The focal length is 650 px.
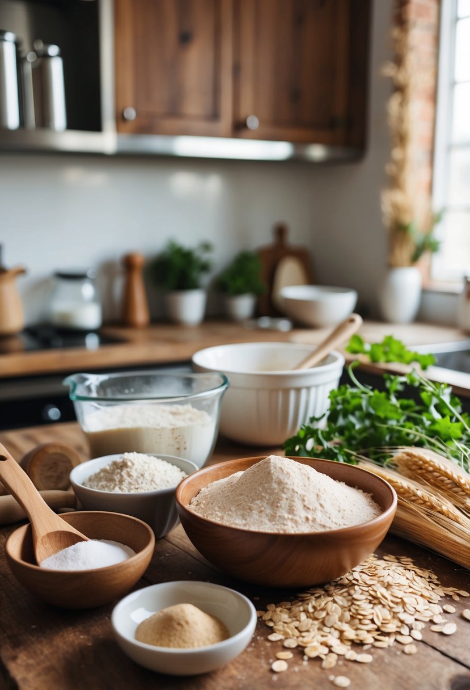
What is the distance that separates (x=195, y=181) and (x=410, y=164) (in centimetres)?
100

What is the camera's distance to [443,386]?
1080mm

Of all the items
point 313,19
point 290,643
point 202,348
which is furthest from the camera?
point 313,19

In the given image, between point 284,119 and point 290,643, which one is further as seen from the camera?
point 284,119

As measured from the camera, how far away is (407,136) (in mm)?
2715

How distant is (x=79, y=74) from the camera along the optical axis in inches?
102

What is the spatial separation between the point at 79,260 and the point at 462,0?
6.46 feet

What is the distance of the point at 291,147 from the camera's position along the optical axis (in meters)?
2.84

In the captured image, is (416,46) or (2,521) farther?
(416,46)

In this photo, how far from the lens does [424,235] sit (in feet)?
9.14

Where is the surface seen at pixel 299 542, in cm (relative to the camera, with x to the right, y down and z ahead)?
(7, 20, 66)

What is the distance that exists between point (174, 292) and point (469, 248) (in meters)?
1.30

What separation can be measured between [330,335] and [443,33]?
2117 millimetres

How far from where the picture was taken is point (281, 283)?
3246 millimetres

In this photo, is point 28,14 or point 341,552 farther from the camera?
point 28,14

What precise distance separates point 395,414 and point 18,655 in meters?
0.66

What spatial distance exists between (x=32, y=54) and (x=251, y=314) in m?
1.47

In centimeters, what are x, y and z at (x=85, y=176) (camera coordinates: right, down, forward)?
(-65, -74, 284)

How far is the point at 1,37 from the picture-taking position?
2213 mm

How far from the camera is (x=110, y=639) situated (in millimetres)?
649

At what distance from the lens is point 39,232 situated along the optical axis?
2768 millimetres

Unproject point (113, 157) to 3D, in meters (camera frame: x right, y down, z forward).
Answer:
(-0.54, -0.83, 2.89)

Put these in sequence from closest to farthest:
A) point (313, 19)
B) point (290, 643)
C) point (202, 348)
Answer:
point (290, 643), point (202, 348), point (313, 19)
